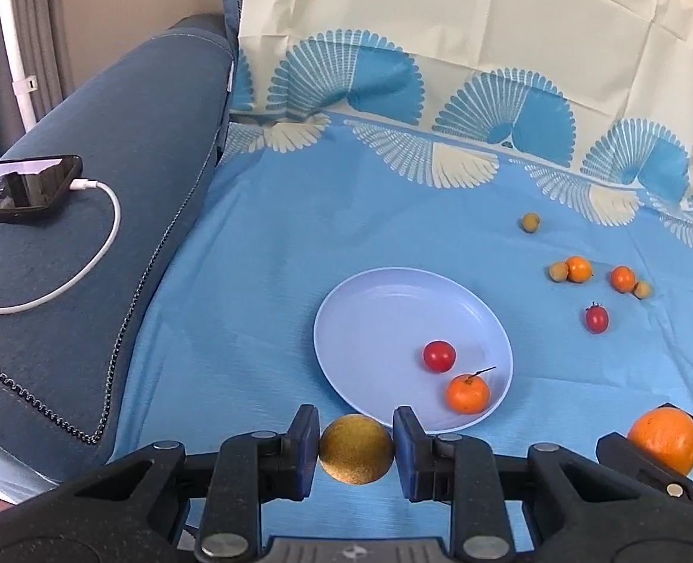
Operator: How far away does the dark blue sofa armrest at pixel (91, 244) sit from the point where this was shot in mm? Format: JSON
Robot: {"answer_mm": 305}
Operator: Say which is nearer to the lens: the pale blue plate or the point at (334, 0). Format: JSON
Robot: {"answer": "pale blue plate"}
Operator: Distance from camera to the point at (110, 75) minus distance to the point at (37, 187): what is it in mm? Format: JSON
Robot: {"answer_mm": 196}
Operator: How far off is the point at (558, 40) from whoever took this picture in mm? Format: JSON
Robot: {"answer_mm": 626}
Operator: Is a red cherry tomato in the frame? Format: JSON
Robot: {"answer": true}
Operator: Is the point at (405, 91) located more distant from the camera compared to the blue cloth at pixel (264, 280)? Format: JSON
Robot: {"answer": true}
